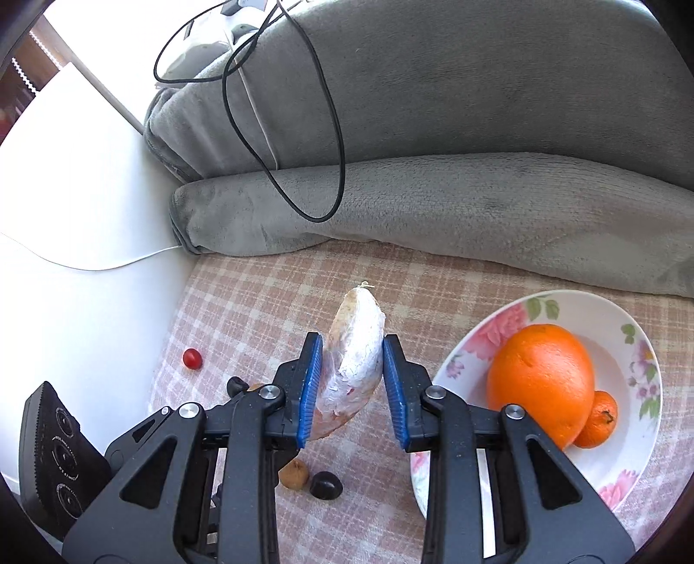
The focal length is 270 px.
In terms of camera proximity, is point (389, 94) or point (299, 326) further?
point (299, 326)

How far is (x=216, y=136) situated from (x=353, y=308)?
0.823 ft

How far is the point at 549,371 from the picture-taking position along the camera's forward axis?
0.092 m

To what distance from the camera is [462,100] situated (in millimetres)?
131

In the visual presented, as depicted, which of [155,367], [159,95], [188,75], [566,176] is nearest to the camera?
[566,176]

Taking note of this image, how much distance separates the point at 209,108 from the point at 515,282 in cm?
31.9

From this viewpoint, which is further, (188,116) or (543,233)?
(188,116)

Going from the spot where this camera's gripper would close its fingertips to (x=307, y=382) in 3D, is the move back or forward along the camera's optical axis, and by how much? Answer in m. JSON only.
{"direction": "back", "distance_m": 0.041}

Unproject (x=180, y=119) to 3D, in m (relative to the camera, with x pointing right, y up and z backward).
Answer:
(-0.191, 0.174, -0.220)

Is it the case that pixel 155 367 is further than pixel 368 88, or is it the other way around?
pixel 155 367

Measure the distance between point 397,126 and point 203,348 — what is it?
1.026 ft

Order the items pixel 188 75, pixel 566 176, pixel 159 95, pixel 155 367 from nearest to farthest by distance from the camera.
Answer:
pixel 566 176
pixel 188 75
pixel 159 95
pixel 155 367

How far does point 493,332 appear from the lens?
14.4 centimetres

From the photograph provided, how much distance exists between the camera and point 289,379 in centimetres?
9.0

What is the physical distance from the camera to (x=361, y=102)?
16.0 cm

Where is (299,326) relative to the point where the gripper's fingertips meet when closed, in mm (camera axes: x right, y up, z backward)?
(-47, -12, -112)

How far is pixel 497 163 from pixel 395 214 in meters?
0.082

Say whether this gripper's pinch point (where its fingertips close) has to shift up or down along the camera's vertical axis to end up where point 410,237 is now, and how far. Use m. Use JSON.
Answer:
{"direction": "up", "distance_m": 0.064}

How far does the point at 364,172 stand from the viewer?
197 mm

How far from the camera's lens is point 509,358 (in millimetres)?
114

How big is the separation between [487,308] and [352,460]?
0.154 meters

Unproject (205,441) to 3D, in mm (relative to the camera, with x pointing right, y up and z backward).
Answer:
(-45, -53, -63)

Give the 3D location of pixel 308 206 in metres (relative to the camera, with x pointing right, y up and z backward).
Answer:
(-0.034, 0.058, -0.222)

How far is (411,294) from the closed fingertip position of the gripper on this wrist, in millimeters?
99

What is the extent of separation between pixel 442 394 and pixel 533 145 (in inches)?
6.64

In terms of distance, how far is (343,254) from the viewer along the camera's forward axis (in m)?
0.258

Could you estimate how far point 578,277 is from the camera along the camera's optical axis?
0.144 metres
